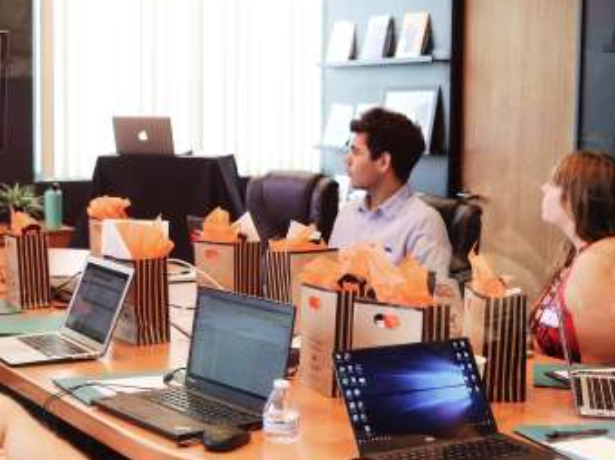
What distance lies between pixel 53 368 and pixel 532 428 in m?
1.17

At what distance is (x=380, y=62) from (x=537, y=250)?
6.36 ft

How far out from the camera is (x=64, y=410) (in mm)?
2547

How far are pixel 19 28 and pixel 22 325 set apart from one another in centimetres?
398

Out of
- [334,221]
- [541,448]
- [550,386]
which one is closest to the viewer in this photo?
[541,448]

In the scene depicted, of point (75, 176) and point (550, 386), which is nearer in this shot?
point (550, 386)

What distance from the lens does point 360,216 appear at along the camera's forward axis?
13.7 feet

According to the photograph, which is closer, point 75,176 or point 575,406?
point 575,406

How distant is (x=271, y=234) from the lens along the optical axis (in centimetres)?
448

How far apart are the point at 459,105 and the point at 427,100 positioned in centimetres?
20

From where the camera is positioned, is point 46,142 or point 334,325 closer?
point 334,325

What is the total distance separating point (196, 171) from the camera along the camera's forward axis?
6518mm

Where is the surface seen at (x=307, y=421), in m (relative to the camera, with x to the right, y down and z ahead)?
(0.00, 0.38, 2.37)

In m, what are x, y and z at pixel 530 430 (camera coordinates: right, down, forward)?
(0.42, 0.38, 2.29)

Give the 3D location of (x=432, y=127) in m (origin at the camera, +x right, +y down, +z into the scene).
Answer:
(0.71, -0.59, 6.85)

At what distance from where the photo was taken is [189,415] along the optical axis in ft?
7.75

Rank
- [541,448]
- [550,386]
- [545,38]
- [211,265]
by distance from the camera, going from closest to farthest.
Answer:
[541,448] → [550,386] → [211,265] → [545,38]

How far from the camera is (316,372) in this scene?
2603 mm

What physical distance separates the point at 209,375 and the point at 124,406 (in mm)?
213

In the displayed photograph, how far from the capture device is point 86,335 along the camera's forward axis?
3048 mm

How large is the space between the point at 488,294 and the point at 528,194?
3.82m

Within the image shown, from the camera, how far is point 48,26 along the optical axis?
7.01 m

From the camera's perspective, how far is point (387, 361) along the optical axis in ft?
7.35
